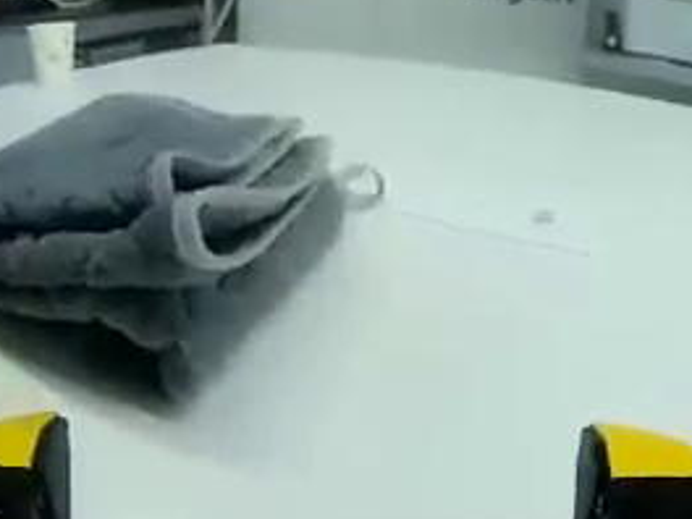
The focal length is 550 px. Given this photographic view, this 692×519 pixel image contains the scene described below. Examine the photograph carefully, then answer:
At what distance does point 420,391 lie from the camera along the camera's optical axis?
7.57 inches

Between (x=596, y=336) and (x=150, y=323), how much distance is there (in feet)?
0.584

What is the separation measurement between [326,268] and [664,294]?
17.3 cm

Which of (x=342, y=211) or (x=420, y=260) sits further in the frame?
(x=342, y=211)

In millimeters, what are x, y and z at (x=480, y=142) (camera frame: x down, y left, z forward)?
(-101, -121, 478)

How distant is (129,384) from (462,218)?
0.216 meters

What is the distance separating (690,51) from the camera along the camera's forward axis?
171.5cm

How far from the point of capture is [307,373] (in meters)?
0.198

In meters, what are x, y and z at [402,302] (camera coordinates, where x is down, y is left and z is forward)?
(0.019, -0.025, 0.244)

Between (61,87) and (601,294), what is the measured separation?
2.229 ft

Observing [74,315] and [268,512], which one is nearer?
[268,512]

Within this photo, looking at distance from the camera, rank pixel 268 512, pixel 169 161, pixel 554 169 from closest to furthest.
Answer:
pixel 268 512 → pixel 169 161 → pixel 554 169

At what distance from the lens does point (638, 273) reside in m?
0.271

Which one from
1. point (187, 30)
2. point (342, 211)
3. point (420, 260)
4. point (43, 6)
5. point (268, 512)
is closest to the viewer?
point (268, 512)

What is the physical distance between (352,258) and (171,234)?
0.452 feet

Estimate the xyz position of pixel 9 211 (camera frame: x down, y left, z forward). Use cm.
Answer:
(-1.4, 12.3, 17.7)

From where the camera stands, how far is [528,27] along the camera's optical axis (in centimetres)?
227.6

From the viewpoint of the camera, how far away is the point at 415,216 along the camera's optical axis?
328 mm

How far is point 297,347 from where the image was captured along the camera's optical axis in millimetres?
211

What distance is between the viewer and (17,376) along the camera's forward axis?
17.8cm

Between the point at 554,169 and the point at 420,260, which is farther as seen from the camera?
the point at 554,169

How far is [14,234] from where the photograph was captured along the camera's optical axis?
0.179 meters

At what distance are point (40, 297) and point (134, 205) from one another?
0.057m
